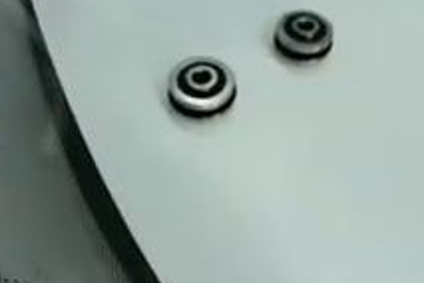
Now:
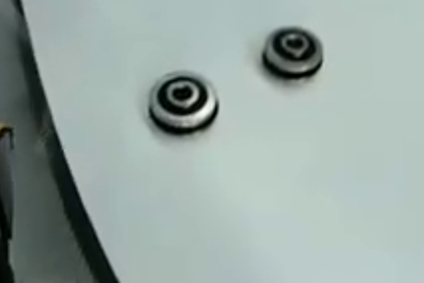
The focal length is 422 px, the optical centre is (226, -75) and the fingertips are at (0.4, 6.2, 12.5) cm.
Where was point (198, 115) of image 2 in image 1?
[217, 98]
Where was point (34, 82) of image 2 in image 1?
[47, 74]
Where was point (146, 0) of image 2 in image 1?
out of view
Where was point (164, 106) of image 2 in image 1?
[183, 90]
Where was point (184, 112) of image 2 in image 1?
[203, 95]
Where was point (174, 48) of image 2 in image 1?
[185, 35]
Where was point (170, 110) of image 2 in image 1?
[189, 94]
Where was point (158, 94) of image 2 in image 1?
[177, 79]
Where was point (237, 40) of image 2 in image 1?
[248, 25]
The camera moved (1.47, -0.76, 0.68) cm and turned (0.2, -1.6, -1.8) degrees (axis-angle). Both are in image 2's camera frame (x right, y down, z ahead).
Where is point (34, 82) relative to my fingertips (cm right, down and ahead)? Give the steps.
Match in image 1: (47, 74)
Lens distortion: too large to triangulate
Depth by eye ≈ 28.4 cm
Right of the camera ≈ -14.7 cm
Down from the camera ≈ 12.1 cm
From the fingertips = (right, down, depth) - fingertips = (-14.7, 12.1, 28.4) - (0.4, 6.2, 12.5) = (-15.1, 5.9, 15.9) cm
If I closed now, would that point be between the fingertips? no
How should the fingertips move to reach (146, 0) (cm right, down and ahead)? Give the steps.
Match in image 1: out of view, so can't triangulate
Depth by eye ≈ 34.9 cm
Right of the camera ≈ -6.8 cm
Down from the camera ≈ 6.4 cm
From the fingertips = (right, down, depth) - fingertips = (-6.8, 6.4, 34.9) - (0.4, 6.2, 12.5) = (-7.2, 0.2, 22.4) cm
If I closed now, would that point be between the fingertips? no
